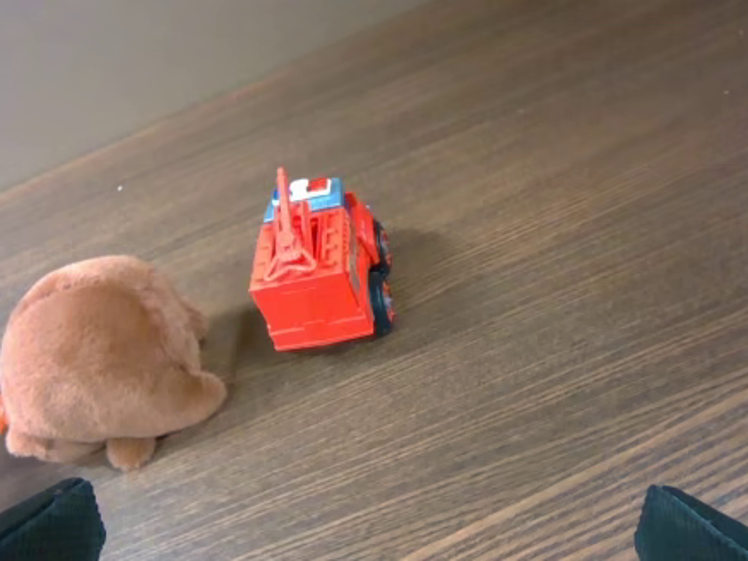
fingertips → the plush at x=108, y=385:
7.3 inches
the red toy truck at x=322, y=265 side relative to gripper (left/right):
left
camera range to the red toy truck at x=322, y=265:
9.6 inches
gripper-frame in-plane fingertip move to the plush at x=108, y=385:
left 4.5 inches, down 2.4 inches
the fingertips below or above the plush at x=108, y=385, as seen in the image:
below
